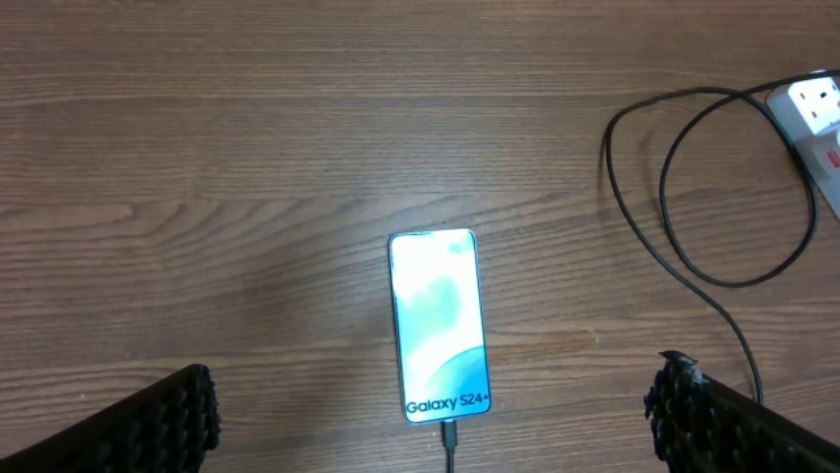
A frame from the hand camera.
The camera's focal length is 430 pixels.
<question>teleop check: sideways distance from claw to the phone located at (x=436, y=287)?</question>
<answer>1.3 centimetres right</answer>
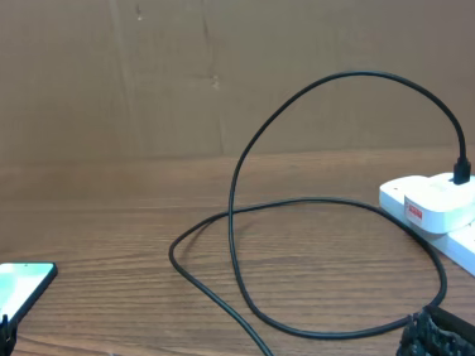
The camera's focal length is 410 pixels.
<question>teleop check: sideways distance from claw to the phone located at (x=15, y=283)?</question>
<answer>20.7 centimetres left</answer>
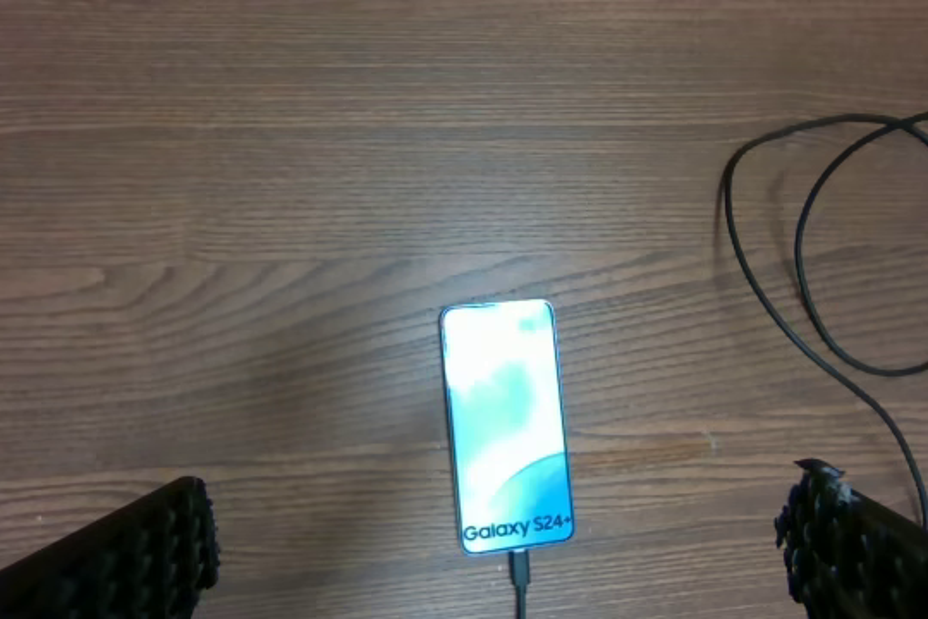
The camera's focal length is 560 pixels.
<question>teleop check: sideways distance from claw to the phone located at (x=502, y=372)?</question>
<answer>1.3 centimetres right</answer>
